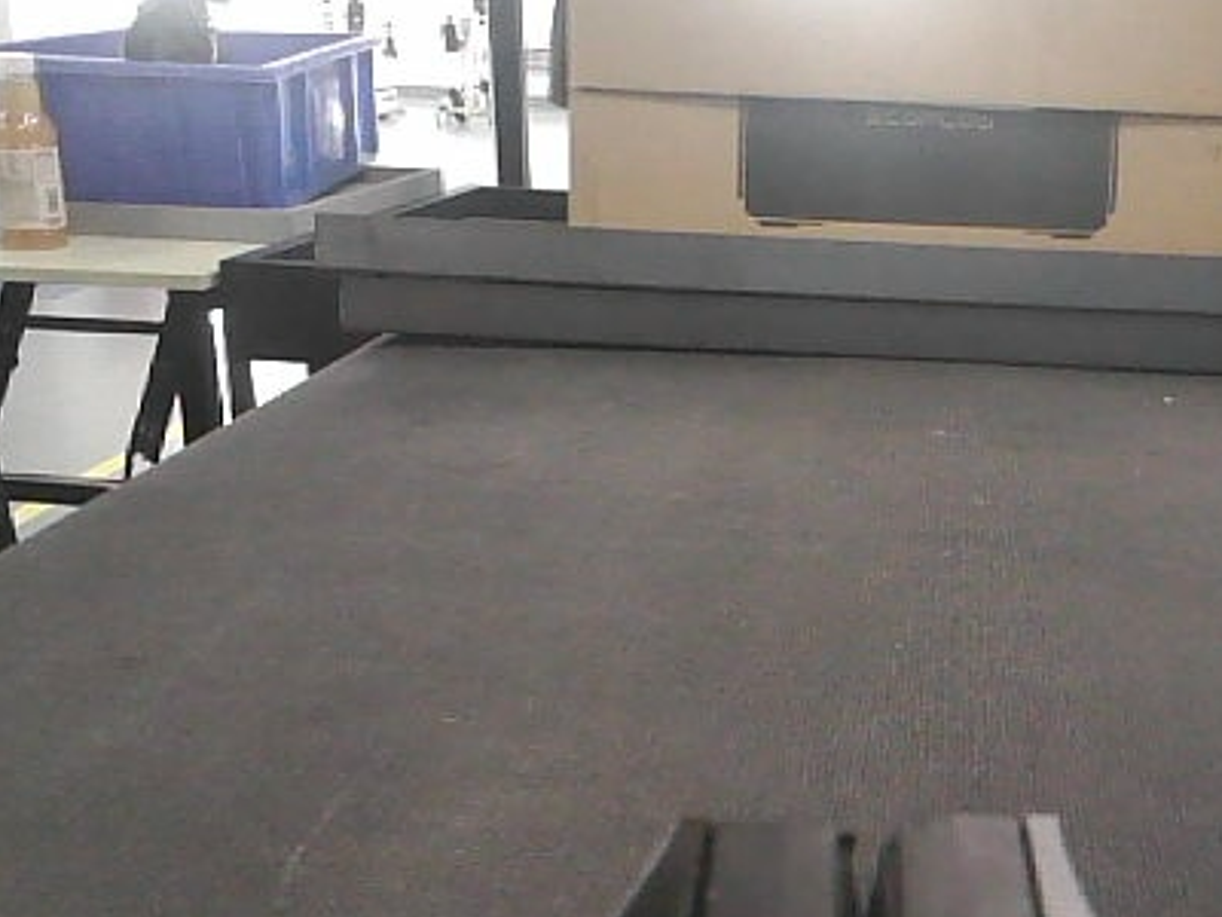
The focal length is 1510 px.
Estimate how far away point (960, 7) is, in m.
0.996
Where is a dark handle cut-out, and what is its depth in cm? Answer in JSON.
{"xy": [933, 169], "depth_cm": 102.5}
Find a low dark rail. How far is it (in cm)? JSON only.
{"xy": [1116, 291], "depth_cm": 101.2}
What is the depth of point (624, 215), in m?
1.038
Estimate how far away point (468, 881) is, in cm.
42.1
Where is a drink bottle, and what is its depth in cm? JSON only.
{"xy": [25, 154], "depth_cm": 151.9}
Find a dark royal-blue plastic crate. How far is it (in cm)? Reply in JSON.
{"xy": [184, 111], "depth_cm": 162.1}
